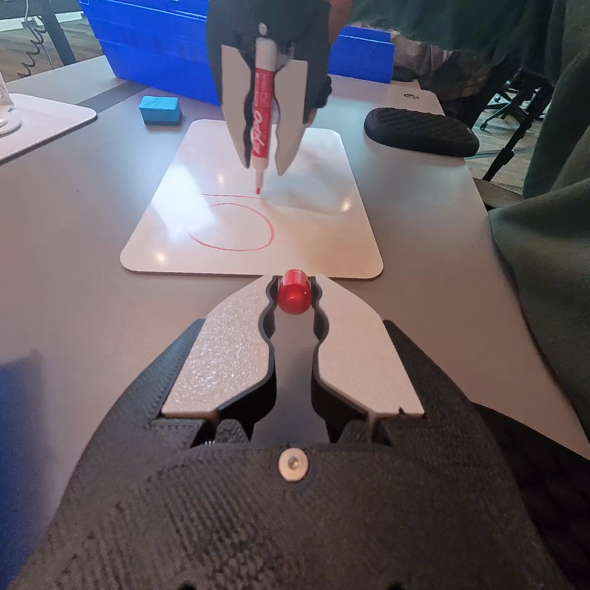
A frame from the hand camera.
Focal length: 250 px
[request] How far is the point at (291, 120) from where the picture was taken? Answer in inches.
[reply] 8.6
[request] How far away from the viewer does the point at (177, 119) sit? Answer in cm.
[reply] 36.8
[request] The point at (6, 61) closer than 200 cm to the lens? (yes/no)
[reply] No.
